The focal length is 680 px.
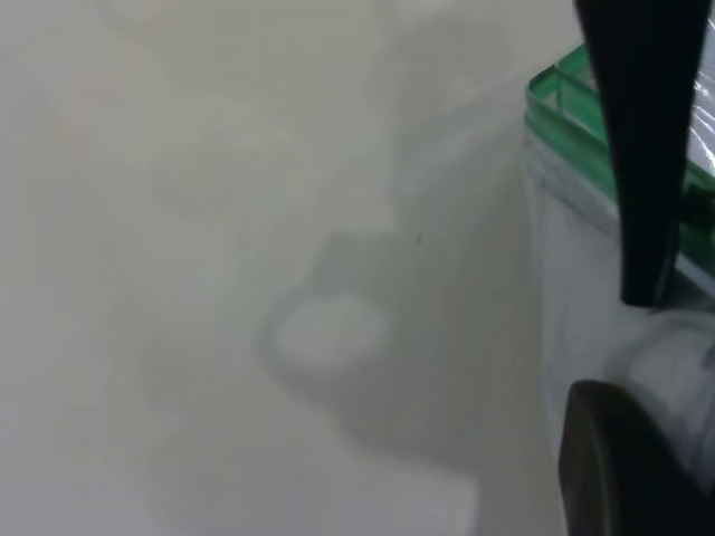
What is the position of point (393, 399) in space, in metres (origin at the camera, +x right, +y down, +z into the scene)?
(0.011, 0.047, 0.263)

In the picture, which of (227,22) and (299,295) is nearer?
(299,295)

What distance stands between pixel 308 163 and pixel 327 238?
0.041 m

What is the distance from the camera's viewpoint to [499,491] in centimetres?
24.4

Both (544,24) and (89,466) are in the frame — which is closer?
(89,466)

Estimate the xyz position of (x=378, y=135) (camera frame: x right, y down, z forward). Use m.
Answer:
(0.006, -0.065, 0.315)

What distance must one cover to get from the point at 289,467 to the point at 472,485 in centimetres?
6.7

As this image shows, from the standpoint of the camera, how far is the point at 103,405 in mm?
276

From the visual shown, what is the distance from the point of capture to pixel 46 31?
36.8cm

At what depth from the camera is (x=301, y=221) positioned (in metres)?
0.301

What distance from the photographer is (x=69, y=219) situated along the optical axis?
1.036 feet

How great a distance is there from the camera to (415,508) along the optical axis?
245 millimetres

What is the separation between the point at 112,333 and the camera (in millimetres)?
289

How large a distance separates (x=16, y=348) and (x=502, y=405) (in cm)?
20.2

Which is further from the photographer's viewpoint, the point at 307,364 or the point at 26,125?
the point at 26,125

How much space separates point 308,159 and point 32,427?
16.1 centimetres

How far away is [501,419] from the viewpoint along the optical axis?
0.254 m

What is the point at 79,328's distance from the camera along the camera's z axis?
0.292 m

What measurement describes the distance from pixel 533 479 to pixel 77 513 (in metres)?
0.169

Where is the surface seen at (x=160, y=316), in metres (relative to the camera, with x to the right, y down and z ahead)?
(-0.086, 0.017, 0.289)
